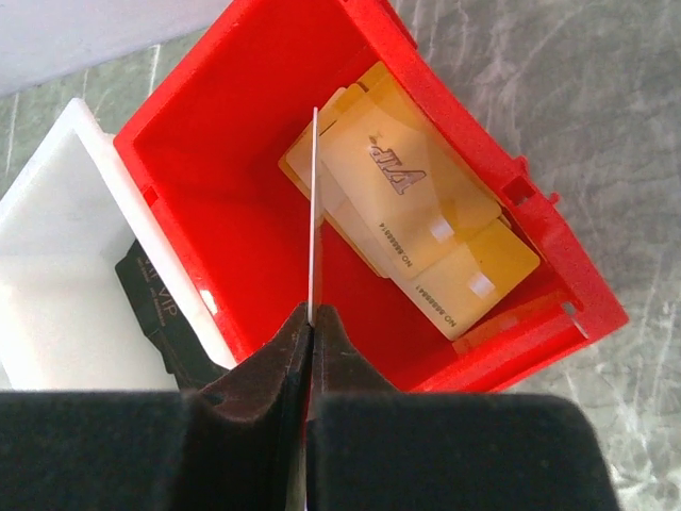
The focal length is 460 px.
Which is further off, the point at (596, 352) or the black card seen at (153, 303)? The black card seen at (153, 303) is further.
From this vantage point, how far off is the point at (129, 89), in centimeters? It's about 30.4 cm away.
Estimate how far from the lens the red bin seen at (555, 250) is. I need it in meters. Roughly 0.135 m from the viewpoint.
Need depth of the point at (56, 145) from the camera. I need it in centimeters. 21.6 cm.
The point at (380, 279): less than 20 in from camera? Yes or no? yes
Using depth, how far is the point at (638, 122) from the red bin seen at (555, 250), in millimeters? My estimate is 95 mm.
